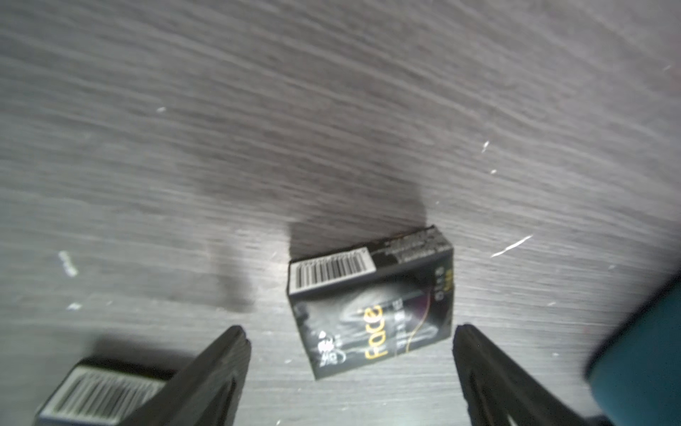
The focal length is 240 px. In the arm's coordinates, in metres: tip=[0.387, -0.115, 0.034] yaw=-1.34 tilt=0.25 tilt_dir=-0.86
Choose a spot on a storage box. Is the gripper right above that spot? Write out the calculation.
Storage box: pixel (372, 293)
Where the gripper would land: (345, 340)
Offset right in the picture ≈ 0.010 m
Offset up in the picture ≈ 0.023 m
Picture right, in the arm's axes = (cos(yaw), sin(yaw)) = (cos(-1.34), sin(-1.34)) = (0.229, -0.973)
Picture up, in the arm's axes = (-sin(yaw), cos(yaw)) = (0.973, 0.229)
Move = offset right * picture right + offset up * picture up = 0.010 * (0.229, -0.973) + 0.023 * (0.973, 0.229) = (0.025, -0.004) m
Target = tip + move = (0.387, -0.115) + (0.025, -0.004) = (0.412, -0.119) m
Length of the move = sqrt(0.025^2 + (-0.004)^2) = 0.025 m
Lined up (within 0.02 m)? 0.025 >= 0.02, so no
